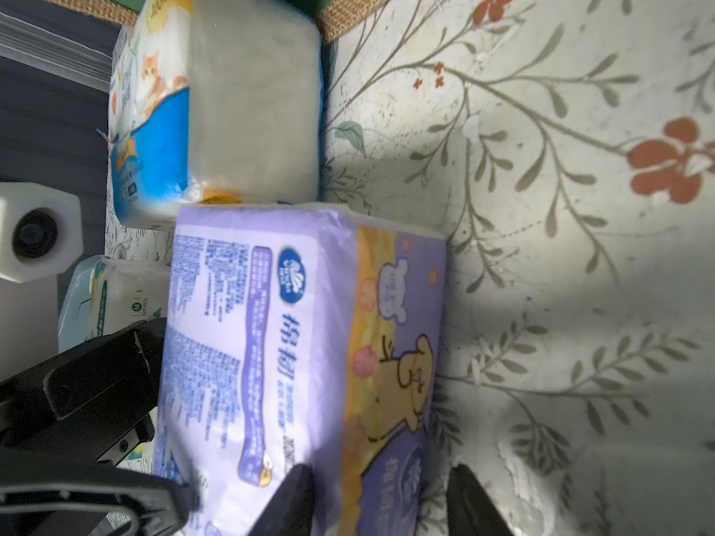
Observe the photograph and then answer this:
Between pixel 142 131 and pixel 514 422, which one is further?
pixel 142 131

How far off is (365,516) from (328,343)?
4.6 cm

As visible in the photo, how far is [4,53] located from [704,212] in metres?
0.930

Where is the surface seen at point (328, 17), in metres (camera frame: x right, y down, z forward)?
(-0.013, -0.113, 0.179)

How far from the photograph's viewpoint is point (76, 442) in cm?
16.0

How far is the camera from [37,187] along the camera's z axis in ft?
0.473

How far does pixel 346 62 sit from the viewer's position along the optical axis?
6.79 inches

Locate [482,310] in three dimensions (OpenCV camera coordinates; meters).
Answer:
(0.040, 0.013, 0.109)

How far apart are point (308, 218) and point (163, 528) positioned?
0.372 feet

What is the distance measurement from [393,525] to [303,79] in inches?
6.62

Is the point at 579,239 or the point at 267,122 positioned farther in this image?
the point at 267,122

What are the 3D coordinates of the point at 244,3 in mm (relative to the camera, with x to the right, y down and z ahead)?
(-45, -99, 151)

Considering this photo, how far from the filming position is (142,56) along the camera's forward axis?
157 millimetres

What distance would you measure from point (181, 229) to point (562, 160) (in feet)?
0.434

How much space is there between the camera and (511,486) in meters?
0.098

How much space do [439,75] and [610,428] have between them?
0.383 ft

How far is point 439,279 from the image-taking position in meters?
0.113

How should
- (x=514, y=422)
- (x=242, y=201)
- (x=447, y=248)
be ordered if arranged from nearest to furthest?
(x=514, y=422)
(x=447, y=248)
(x=242, y=201)

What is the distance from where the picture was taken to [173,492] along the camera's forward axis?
122 mm

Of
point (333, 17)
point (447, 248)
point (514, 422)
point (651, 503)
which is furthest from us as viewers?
point (333, 17)

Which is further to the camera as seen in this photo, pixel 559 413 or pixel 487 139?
pixel 487 139

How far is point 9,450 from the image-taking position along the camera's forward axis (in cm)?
12.5

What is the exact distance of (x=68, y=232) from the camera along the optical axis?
154mm
